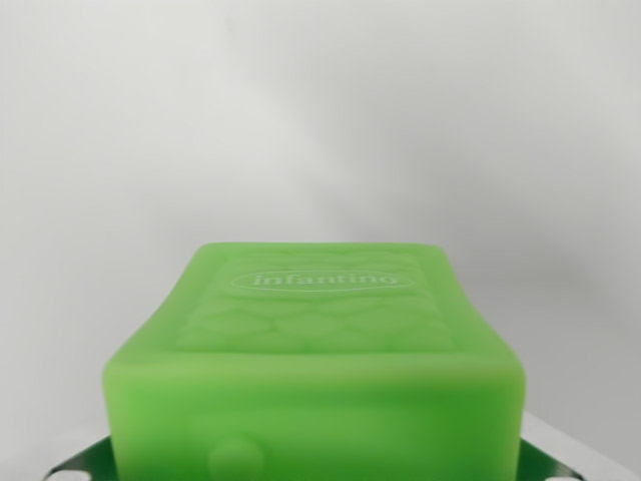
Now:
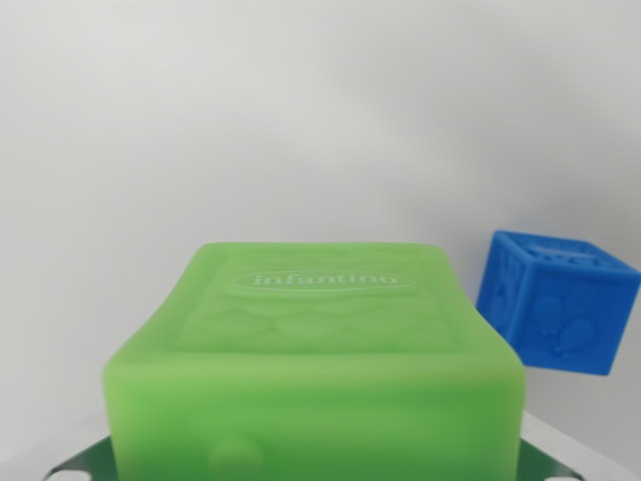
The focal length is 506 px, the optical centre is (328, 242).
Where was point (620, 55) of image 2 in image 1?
out of view
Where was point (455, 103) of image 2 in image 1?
out of view
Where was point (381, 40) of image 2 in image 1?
out of view
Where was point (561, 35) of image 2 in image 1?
out of view
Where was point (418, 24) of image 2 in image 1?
out of view
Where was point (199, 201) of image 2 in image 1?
[582, 394]
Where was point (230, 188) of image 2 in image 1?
[619, 386]
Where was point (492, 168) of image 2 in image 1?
out of view
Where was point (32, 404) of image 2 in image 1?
out of view
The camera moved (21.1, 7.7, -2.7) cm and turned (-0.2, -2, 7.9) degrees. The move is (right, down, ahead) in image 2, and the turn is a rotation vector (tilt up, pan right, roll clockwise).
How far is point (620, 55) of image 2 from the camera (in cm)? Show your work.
Same point in image 1: out of view, so can't triangulate
Depth by eye ~ 25.5 cm
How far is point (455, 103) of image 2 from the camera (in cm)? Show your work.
Same point in image 1: out of view, so can't triangulate
Depth by eye ~ 26.0 cm
